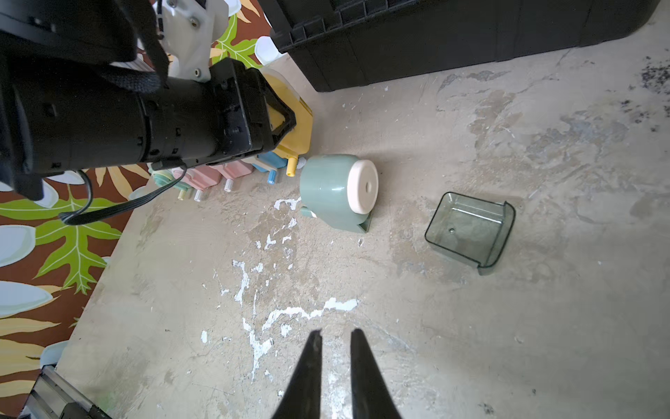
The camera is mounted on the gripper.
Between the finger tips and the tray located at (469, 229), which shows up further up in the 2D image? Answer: the tray located at (469, 229)
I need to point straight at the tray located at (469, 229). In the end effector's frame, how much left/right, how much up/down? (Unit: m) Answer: right: 0.128 m and down: 0.028 m
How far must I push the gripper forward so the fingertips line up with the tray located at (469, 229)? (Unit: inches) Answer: approximately 5.1 in
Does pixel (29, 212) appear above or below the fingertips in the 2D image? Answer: above
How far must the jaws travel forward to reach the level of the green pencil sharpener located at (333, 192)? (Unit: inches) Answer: approximately 5.4 in
